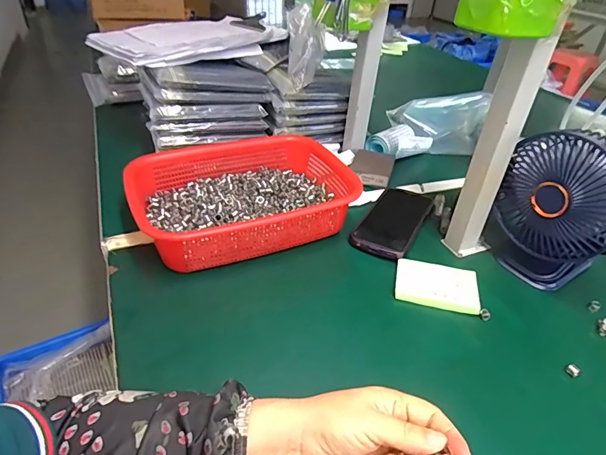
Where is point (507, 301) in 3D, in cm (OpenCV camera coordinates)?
(24.5, 8.9, 49.1)

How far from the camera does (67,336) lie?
1.064 meters

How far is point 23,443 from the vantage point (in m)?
0.256

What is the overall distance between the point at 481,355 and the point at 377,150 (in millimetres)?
449

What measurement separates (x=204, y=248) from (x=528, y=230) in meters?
0.391

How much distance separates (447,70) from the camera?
1.693m

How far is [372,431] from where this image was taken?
0.269 meters

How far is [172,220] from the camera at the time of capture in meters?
0.522

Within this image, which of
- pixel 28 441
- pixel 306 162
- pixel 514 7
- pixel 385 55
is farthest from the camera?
pixel 385 55

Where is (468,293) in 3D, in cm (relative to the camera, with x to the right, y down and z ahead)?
(19.6, 7.8, 48.6)

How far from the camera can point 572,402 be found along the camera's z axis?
392mm

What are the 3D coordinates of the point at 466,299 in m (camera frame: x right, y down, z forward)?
(0.191, 0.084, 0.478)

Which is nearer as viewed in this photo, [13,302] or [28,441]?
[28,441]

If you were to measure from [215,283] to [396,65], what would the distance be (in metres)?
1.495

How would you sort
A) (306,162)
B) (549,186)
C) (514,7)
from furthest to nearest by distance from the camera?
(306,162)
(549,186)
(514,7)

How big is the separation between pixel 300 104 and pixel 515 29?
1.332 feet

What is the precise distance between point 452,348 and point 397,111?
26.70 inches

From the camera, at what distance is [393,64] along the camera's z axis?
66.18 inches

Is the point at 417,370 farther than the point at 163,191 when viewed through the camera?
No

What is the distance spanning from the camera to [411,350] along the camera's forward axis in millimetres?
435

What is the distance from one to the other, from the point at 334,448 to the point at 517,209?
382 millimetres

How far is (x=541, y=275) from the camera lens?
51.9cm

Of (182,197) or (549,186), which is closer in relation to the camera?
(549,186)
